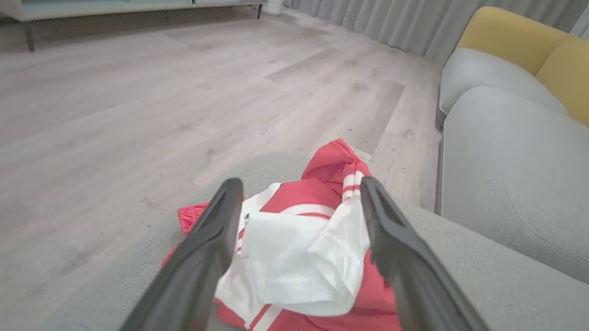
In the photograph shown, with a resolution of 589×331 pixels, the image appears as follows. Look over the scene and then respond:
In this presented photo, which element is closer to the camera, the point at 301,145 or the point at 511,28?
the point at 301,145

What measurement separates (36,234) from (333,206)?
75.1 cm

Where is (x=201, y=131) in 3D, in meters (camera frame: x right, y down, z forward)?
(-0.343, -0.128, 1.120)

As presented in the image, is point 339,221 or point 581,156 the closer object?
point 339,221

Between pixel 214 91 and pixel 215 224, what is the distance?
4.634ft

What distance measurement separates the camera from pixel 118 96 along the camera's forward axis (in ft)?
3.844

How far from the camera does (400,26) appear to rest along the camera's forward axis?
126.18 inches

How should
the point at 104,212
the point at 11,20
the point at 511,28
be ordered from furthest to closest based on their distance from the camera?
the point at 511,28 → the point at 11,20 → the point at 104,212

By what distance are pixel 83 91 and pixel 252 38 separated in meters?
1.349

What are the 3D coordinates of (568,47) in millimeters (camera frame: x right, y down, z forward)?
(1848, -797, 1916)

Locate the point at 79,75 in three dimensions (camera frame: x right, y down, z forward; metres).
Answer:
(-0.887, -0.373, 1.229)

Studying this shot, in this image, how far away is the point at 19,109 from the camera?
97.0 cm

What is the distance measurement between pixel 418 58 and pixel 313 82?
6.401 feet

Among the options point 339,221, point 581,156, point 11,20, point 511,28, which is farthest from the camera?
point 511,28

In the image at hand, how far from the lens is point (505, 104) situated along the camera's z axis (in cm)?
111.6

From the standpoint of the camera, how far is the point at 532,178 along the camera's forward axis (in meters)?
0.668

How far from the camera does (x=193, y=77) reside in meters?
1.465

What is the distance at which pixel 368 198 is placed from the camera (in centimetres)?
9.8

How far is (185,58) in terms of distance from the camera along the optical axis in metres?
1.627

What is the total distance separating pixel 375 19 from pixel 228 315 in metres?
3.622

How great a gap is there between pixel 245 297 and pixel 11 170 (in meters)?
0.888

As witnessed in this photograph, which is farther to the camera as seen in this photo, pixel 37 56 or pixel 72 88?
pixel 37 56

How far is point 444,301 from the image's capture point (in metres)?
0.063
